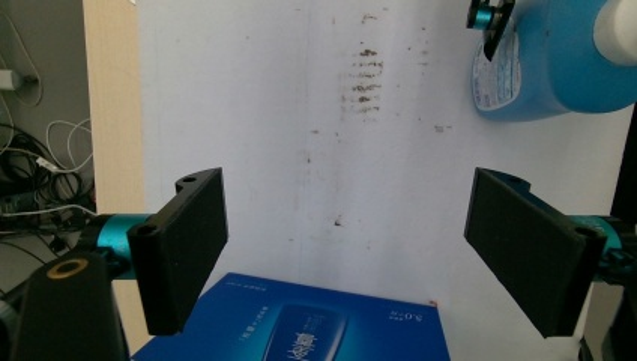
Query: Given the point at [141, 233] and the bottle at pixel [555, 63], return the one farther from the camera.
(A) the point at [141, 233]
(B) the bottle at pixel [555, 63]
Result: (B) the bottle at pixel [555, 63]
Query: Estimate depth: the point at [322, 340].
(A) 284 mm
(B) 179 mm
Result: (A) 284 mm
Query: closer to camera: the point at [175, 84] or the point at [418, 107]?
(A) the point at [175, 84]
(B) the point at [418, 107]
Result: (B) the point at [418, 107]
